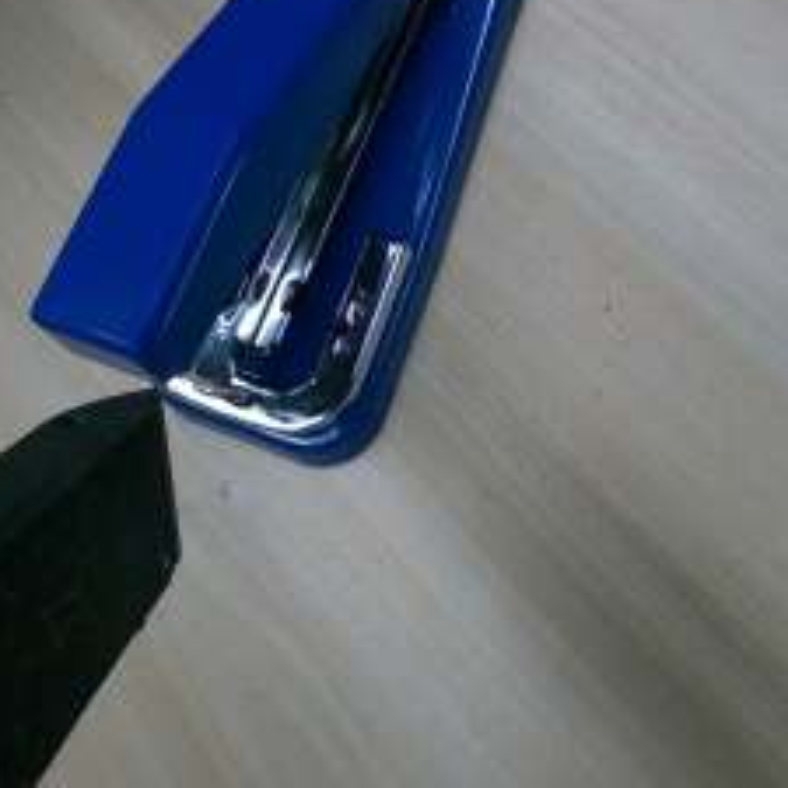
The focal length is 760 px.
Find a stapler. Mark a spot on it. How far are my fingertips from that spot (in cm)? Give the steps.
Where the fingertips would meet: pixel (534, 426), depth ≈ 11.2 cm
Stapler: pixel (250, 337), depth ≈ 16.2 cm
Forward = object depth - fingertip depth = 16.2 - 11.2 = 5.0 cm
Right of the fingertips ≈ -5.6 cm
Down from the fingertips ≈ -1.5 cm
Total distance = sqrt(forward^2 + right^2 + down^2) = sqrt(5.0^2 + (-5.6)^2 + (-1.5)^2) = 7.7 cm
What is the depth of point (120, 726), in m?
0.16
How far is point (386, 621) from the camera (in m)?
0.16
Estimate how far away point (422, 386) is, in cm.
16.8
